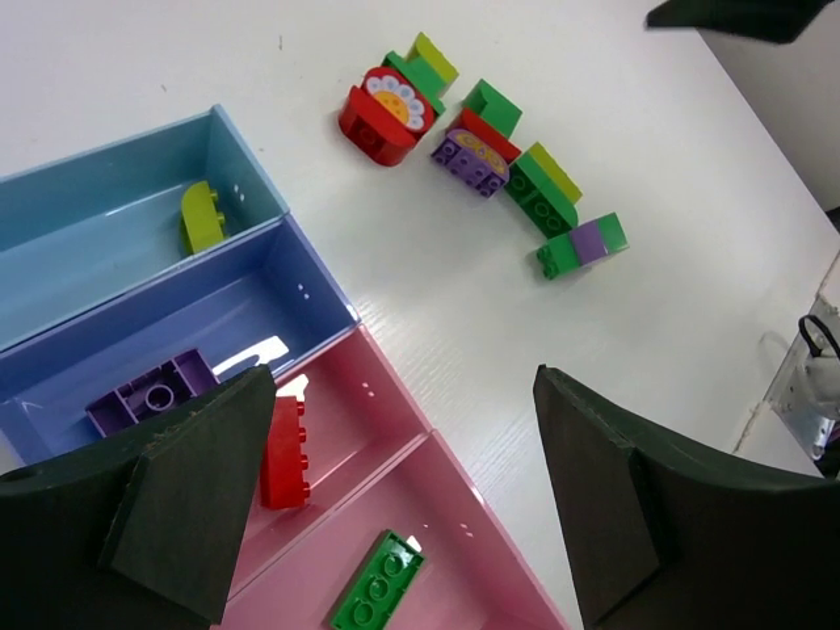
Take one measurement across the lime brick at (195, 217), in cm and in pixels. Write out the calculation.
Real span ≈ 2.5 cm
Opposite edges: (180, 219), (223, 216)
Span in pixels = √((223 − 180)² + (219 − 216)²) = 43 px
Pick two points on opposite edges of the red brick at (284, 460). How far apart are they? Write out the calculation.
Real span ≈ 6.3 cm
Opposite edges: (284, 397), (284, 508)
Span in pixels = 508 − 397 = 111 px
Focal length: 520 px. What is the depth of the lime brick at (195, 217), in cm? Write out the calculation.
Depth = focal length × real span / span in pixels = 520 × 2.5 / 43 = 30.2 cm
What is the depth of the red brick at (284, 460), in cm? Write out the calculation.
Depth = focal length × real span / span in pixels = 520 × 6.3 / 111 = 29.5 cm
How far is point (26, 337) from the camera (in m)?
0.226
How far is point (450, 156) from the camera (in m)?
0.430
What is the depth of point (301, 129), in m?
0.393
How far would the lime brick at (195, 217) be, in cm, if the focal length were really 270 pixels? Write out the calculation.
Depth = focal length × real span / span in pixels = 270 × 2.5 / 43 = 15.7 cm
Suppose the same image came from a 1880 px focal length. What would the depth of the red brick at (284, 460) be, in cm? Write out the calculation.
Depth = focal length × real span / span in pixels = 1880 × 6.3 / 111 = 106.7 cm
